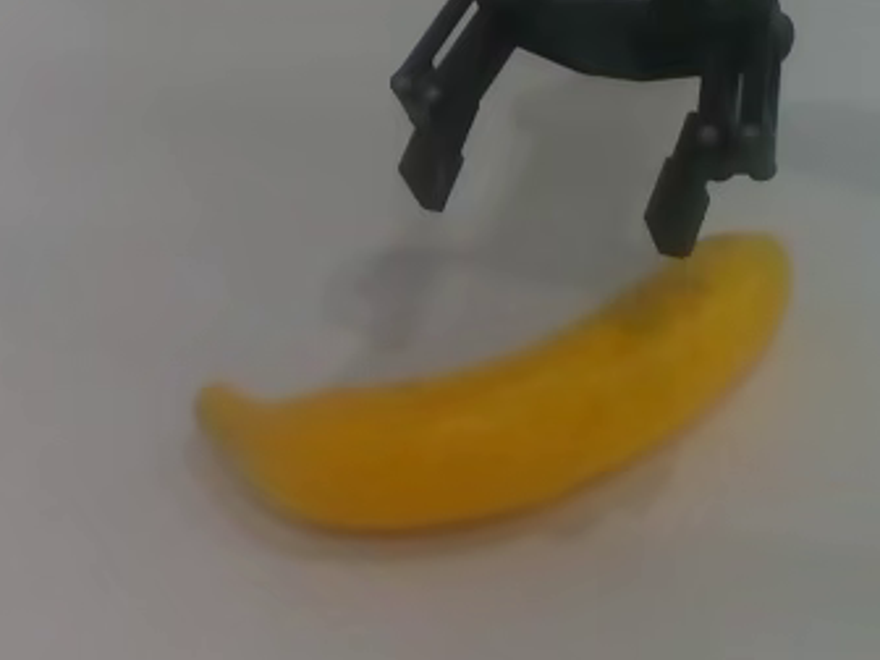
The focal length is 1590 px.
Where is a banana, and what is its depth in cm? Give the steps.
Location: (509, 412)
Edge pixels: (250, 485), (775, 329)
Size in the image = sqrt((775 - 250)^2 + (485 - 329)^2) = 548 px
Actual size: about 15.2 cm
Distance from the camera = focal length * actual size / size in the image = 1590 * 15.2 / 548 = 44.1 cm
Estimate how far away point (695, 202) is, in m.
0.412
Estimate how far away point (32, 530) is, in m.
0.426
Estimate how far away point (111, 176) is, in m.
0.610
